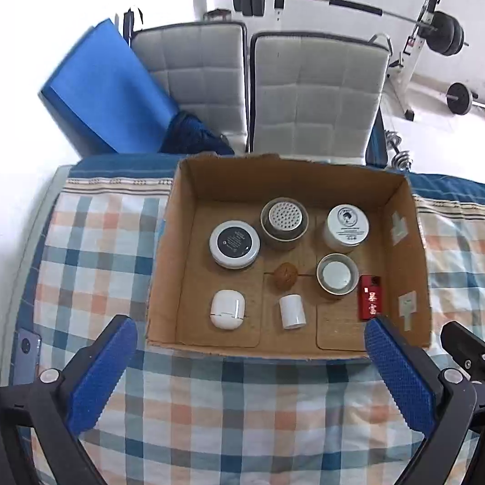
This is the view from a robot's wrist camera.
I'm wondering whether the white case is less wide than 60 mm.
Yes
Roughly how far is the checked cloth at (247, 416) from the brown nut at (286, 275) in the actual scene (millimeters)? Tell me briefly.
211 mm or so.
Now find how far the white case at (226, 310) is from the cardboard box at (415, 244). Answer in millimeters. Tell me briefly.
I'd say 273 mm.
Q: distance between the red box at (371, 302) and the small white cylinder at (290, 310) (millimeters)? Tell me briefly.
It's about 127 mm.
